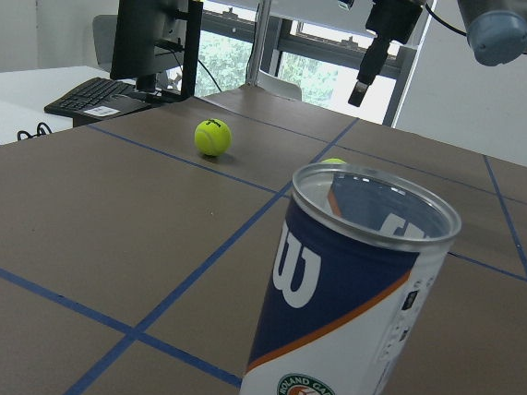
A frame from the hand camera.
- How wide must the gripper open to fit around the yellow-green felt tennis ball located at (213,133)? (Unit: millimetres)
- 65 millimetres
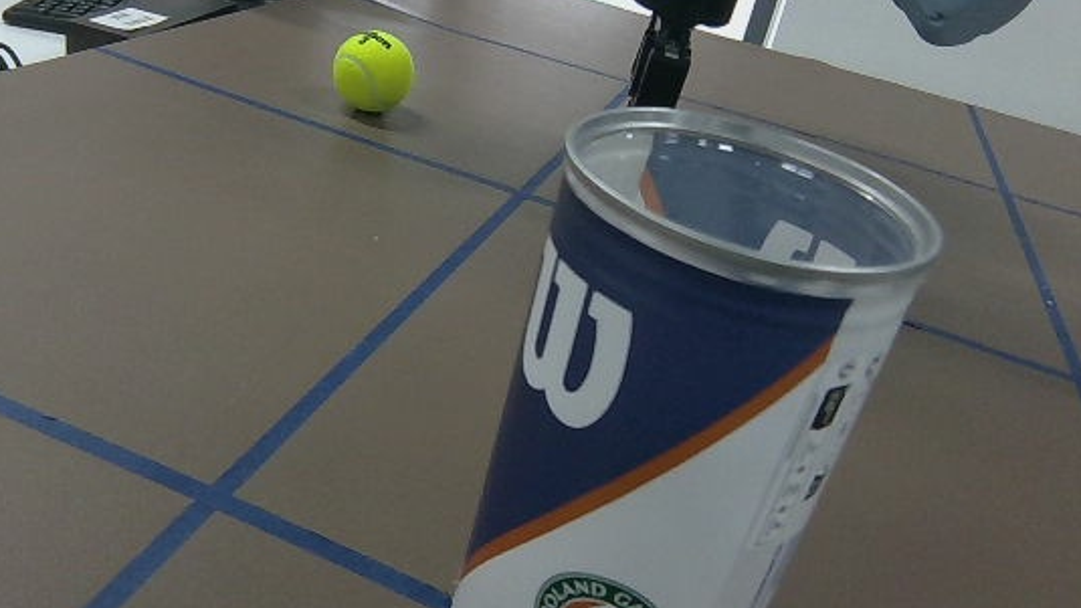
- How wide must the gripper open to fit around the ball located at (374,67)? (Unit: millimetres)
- 65 millimetres
